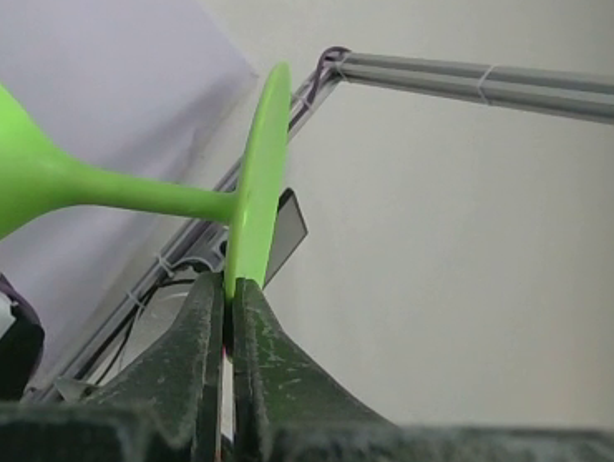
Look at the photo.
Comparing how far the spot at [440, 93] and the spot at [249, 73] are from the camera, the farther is the spot at [249, 73].
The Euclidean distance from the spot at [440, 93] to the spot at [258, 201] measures 59 cm.
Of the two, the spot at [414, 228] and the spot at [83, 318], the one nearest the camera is the spot at [83, 318].
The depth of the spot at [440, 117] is 121 cm.
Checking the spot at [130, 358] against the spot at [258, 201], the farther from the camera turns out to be the spot at [130, 358].
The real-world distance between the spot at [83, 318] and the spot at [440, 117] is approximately 72 cm.
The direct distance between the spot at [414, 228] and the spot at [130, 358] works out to 62 cm.
